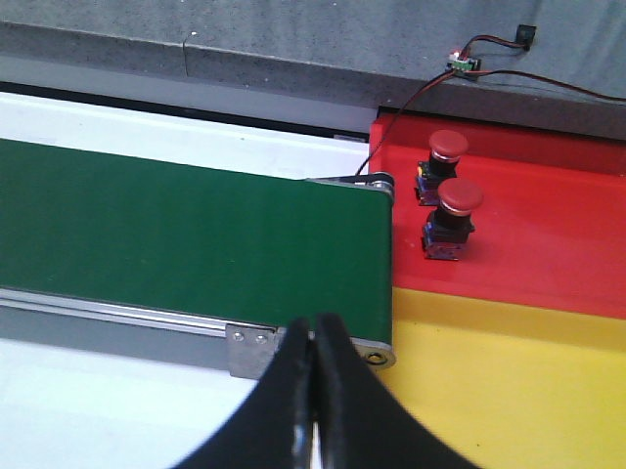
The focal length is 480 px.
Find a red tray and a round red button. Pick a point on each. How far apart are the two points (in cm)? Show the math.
Red tray: at (546, 246), depth ≈ 48.2 cm
Round red button: at (446, 142), depth ≈ 46.5 cm
Offset across the image ≈ 14.5 cm
Depth offset = 48.2 - 46.5 = 1.7 cm
Straight-line distance = √(offset across the image² + depth offset²) = √(14.5² + 1.7²) = 14.6 cm
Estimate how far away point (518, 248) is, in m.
0.477
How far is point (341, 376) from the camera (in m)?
0.086
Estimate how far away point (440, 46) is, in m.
0.564
